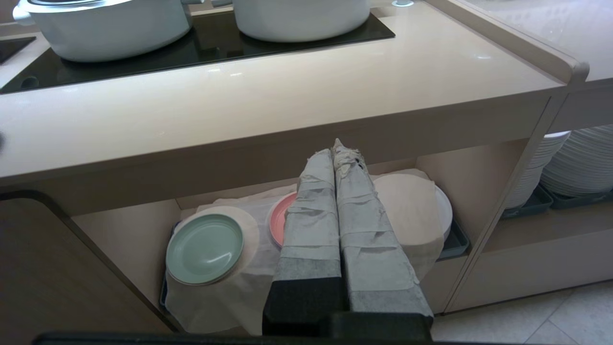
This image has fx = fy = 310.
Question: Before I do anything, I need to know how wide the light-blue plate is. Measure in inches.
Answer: 7.6 inches

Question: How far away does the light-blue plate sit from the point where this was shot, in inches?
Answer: 30.4 inches

